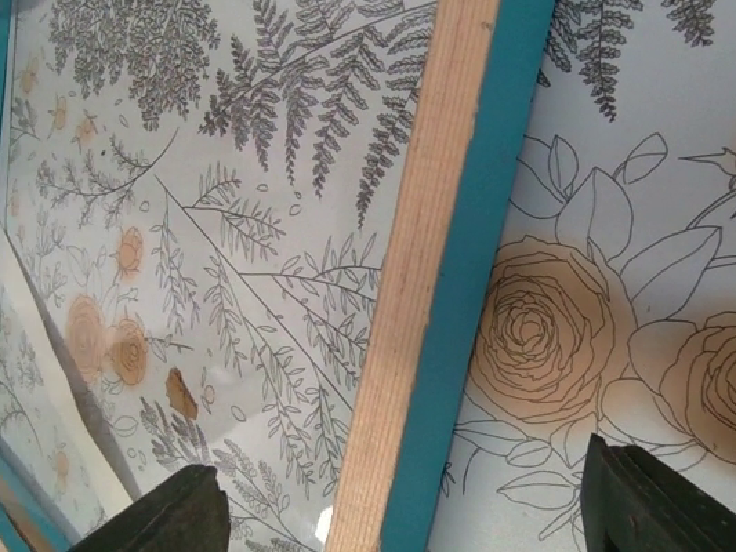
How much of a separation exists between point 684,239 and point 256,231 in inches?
4.81

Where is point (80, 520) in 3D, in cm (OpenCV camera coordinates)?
(-13.0, 11.1, 26.9)

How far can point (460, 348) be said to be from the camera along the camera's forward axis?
0.127 m

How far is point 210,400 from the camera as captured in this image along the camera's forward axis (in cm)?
20.1

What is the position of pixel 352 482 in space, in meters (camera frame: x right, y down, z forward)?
(-0.003, 0.045, 0.128)

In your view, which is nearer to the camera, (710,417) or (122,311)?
(710,417)

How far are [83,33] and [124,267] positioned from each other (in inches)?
4.33

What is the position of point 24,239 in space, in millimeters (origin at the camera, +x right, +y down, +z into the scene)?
(-178, -19, 313)

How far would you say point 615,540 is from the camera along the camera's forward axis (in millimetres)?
80

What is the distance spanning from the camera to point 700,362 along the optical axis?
3.99 inches

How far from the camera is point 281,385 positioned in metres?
0.177

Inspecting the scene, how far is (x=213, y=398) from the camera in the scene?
0.200 meters

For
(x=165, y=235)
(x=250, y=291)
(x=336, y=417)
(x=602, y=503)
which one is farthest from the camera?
(x=165, y=235)

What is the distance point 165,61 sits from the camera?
0.220 meters

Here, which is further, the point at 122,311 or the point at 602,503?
the point at 122,311

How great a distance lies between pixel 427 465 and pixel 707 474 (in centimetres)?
5.6

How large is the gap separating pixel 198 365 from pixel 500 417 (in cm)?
11.7

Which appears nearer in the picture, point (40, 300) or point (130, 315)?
point (130, 315)

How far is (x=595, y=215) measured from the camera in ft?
0.374

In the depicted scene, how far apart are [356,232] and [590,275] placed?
0.208 feet

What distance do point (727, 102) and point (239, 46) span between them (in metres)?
0.144

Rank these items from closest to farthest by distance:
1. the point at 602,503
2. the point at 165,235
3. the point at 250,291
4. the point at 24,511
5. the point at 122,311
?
the point at 602,503
the point at 250,291
the point at 165,235
the point at 122,311
the point at 24,511

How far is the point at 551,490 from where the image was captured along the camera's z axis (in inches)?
4.72
